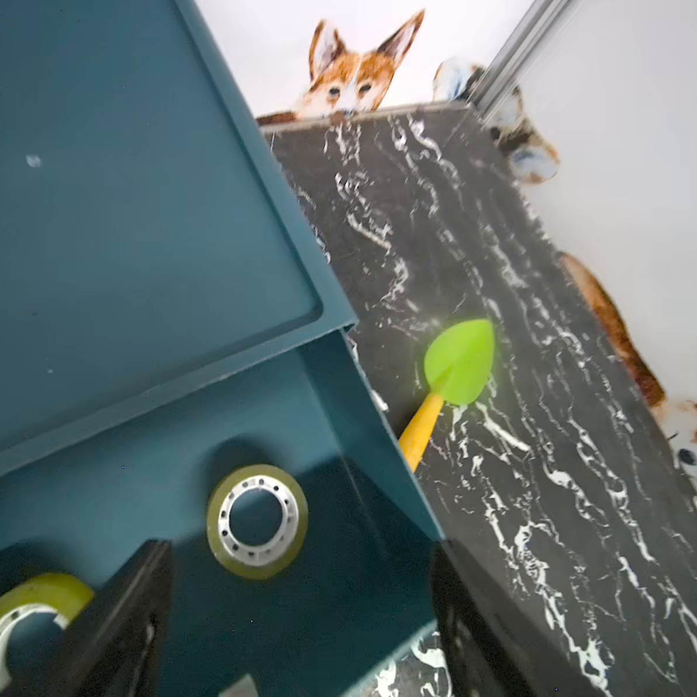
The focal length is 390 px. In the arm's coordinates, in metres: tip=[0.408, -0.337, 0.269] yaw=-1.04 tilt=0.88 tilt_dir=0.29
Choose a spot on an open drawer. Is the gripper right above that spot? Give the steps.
Open drawer: at (363, 423)
Where the gripper would land: (246, 533)
Error right in the picture ≈ 0.046 m
Error up in the picture ≈ 0.044 m
Picture right, in the arm's axes = (cos(yaw), sin(yaw)) = (cos(-1.04), sin(-1.04)) = (0.506, -0.862)
Picture up, in the arm's axes = (-sin(yaw), cos(yaw)) = (0.862, 0.506)
Move = error right · picture right + error up · picture up = 0.046 · (0.506, -0.862) + 0.044 · (0.862, 0.506) = (0.061, -0.017) m
Goal = tip + move = (0.408, -0.337) + (0.061, -0.017) = (0.469, -0.354) m
Distance to move = √(0.061² + (-0.017)²) = 0.063 m
Lined up (within 0.02 m)? 0.063 ≥ 0.02, so no
